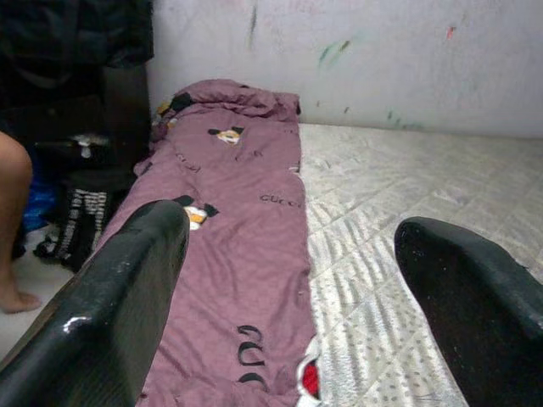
Range to the spot at pixel (461, 186) in inches? Leave out the unit.
Answer: 40.3
Find a black bag and give the pixel.
Answer: (76, 215)
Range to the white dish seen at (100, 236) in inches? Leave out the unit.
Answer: White dish not visible
